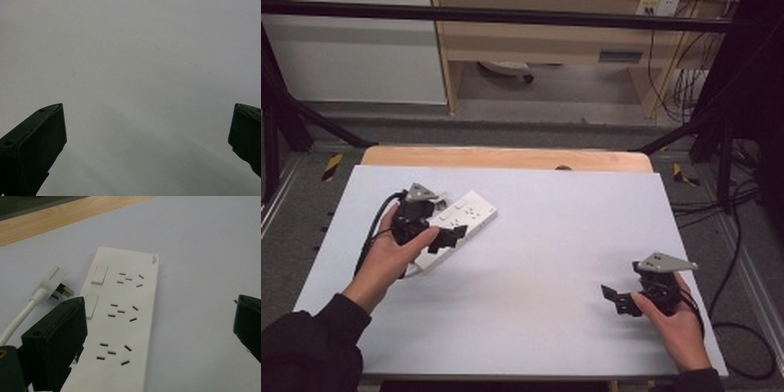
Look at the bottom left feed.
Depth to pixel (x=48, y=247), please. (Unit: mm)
276 millimeters
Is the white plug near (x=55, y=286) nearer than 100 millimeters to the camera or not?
no
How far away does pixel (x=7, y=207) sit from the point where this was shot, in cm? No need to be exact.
134 centimeters
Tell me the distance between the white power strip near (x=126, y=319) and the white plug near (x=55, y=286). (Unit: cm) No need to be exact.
9 centimeters
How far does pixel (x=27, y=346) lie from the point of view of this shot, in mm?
63 millimeters
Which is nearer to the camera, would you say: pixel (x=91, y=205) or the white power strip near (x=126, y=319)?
the white power strip near (x=126, y=319)
